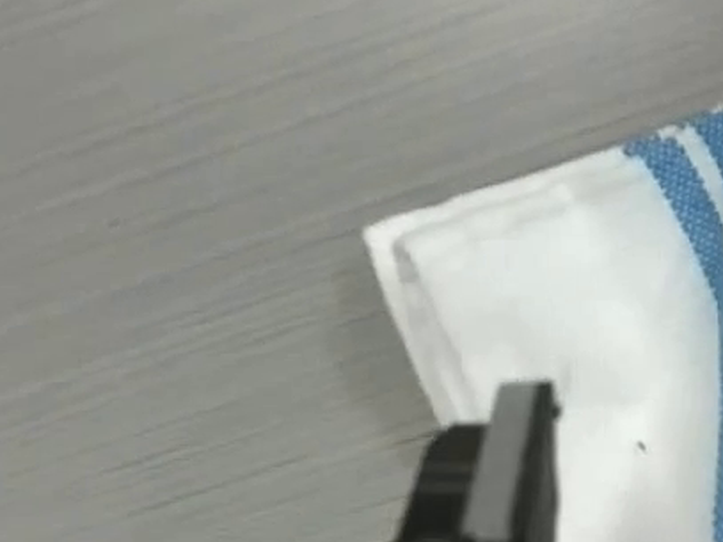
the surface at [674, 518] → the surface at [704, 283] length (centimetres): 6
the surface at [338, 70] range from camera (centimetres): 35
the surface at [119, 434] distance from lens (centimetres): 37
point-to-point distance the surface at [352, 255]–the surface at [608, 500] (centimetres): 9
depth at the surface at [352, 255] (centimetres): 35
